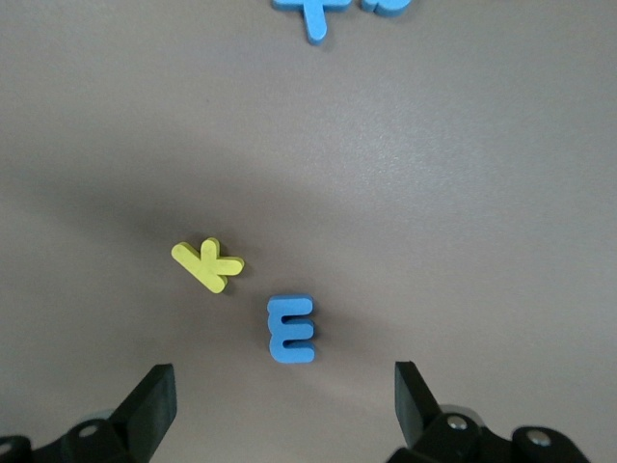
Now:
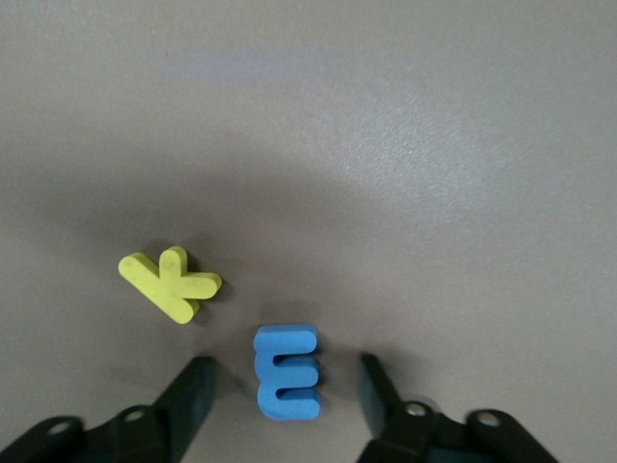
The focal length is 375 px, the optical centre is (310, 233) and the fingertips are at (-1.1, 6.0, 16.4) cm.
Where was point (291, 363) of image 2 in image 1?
[294, 322]
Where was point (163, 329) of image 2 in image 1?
[201, 297]
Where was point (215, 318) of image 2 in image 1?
[239, 289]
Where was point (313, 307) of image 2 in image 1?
[311, 282]
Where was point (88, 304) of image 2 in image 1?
[147, 279]
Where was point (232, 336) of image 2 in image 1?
[252, 301]
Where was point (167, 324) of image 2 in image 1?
[204, 293]
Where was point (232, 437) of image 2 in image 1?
[249, 375]
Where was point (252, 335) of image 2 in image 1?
[266, 301]
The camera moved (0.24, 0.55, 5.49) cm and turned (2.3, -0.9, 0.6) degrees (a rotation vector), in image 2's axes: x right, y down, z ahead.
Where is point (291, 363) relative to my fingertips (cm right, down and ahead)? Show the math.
In image 1: (294, 322)
Lens distortion: small
Corrected for the turn = (294, 322) rotated by (-2.3, 0.9, -0.6) degrees = (301, 338)
Shift in y = 338 - 363 = -25 px
Pixels from centre = 338 - 233 = 105 px
Depth = (focal length · move down - pixels from centre · move ahead) / shift = (375 · 0.55 - 105 · 5.49) / (-25) = (206.25 - 576.45) / (-25) = -370.2 / (-25) = 14.8 cm
Right of the camera = (x - centre x) · depth / focal length = (291 - 310) · 14.8 / 375 = -0.7 cm
Down from the camera = (y - centre y) · depth / focal length = (363 - 233) · 14.8 / 375 = 5.1 cm
Offset = (right, down, depth) - fingertips = (-0.7, 5.1, 14.8) - (-1.1, 6.0, 16.4) = (0.4, -0.9, -1.6) cm
Between the fingers? yes
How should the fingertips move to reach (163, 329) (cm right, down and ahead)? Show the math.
In image 1: (201, 297)
Lens distortion: small
Corrected for the turn = (201, 297) rotated by (-2.3, 0.9, -0.6) degrees = (207, 313)
Shift in x = 207 - 163 = 44 px
Pixels from centre = 207 - 310 = -103 px
Depth = (focal length · move right - pixels from centre · move ahead) / shift = (375 · 0.24 - (-103) · 5.49) / 44 = (90 - (-565.47)) / 44 = 655.47 / 44 = 14.9 cm
Right of the camera = (x - centre x) · depth / focal length = (163 - 310) · 14.9 / 375 = -5.8 cm
Down from the camera = (y - centre y) · depth / focal length = (329 - 233) · 14.9 / 375 = 3.8 cm
Offset = (right, down, depth) - fingertips = (-5.8, 3.8, 14.9) - (-1.1, 6.0, 16.4) = (-4.7, -2.2, -1.5) cm
Between the fingers? no
